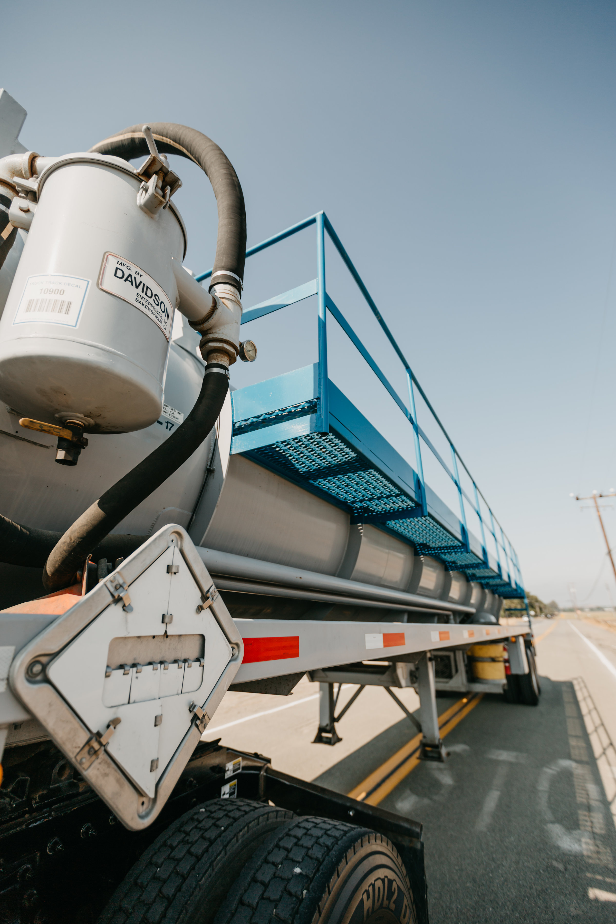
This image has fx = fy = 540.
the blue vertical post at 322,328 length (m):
1.0
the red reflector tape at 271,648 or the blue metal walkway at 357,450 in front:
red reflector tape
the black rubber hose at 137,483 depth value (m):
1.4
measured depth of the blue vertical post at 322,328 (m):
2.5
